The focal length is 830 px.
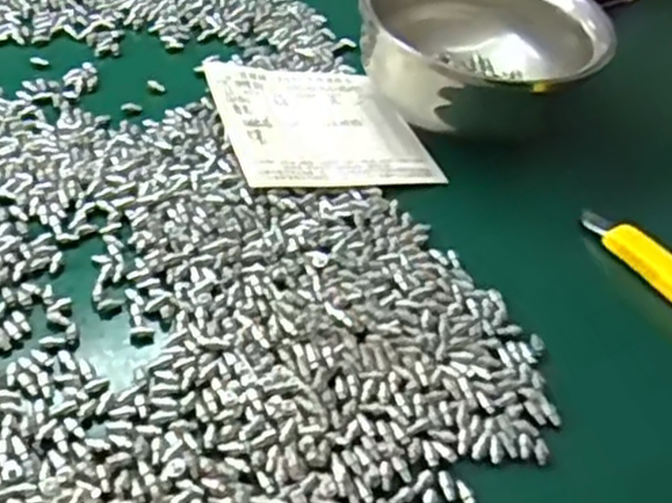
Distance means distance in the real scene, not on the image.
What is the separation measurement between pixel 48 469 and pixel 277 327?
10.4 centimetres

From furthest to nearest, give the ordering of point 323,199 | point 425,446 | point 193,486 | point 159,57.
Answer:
1. point 159,57
2. point 323,199
3. point 425,446
4. point 193,486

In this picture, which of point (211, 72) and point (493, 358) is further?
point (211, 72)

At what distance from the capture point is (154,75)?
1.469 feet

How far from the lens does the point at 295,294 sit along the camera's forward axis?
1.161 ft

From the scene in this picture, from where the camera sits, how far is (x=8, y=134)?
38.9 cm

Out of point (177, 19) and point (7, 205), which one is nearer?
point (7, 205)

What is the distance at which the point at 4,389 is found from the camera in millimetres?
298

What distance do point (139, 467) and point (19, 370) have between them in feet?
0.196

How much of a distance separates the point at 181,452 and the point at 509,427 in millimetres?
124

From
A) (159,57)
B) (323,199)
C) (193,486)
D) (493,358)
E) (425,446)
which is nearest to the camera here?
(193,486)

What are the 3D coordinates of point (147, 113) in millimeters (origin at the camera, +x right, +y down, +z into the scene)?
(-98, -72, 422)

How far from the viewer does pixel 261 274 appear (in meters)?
0.358

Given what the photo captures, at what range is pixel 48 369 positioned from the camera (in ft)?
1.012

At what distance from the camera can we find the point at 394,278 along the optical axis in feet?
1.216

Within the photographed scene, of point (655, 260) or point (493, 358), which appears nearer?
point (493, 358)

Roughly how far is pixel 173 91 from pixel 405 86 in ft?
0.411

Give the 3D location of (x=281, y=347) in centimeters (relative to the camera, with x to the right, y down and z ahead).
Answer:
(-2.2, 3.8, 33.5)

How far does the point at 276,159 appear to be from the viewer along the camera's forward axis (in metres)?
0.399

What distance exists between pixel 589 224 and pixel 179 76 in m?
0.225

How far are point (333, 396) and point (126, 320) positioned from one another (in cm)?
8.8

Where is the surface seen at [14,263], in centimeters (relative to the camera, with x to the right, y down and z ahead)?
(-13.5, 0.6, 33.8)

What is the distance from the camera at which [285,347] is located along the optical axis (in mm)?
335
